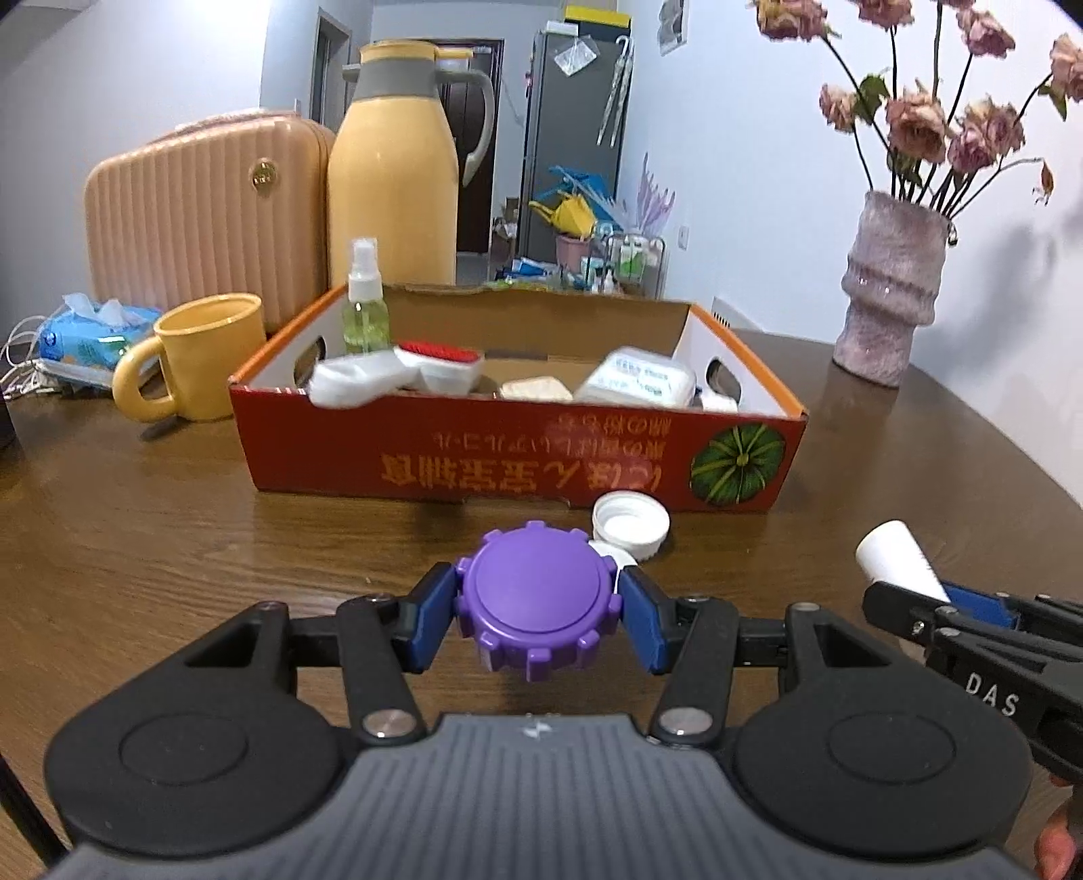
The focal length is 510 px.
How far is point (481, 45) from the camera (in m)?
3.292
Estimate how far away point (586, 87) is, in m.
2.365
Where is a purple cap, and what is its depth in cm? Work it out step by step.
Pixel: (539, 603)
Edge pixels: (459, 620), (613, 579)
Size in pixels = √((613 - 459)² + (620 - 579)²) = 159 px
Physical size ≈ 4.4 cm
Depth = focal length · physical size / size in pixels = 510 · 4.4 / 159 = 14.1 cm
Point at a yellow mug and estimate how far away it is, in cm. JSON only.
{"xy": [201, 340], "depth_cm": 30.1}
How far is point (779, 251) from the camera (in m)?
1.130
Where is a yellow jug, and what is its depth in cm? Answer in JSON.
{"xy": [392, 169], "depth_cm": 40.7}
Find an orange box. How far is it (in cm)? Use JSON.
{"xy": [411, 444], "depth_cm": 25.5}
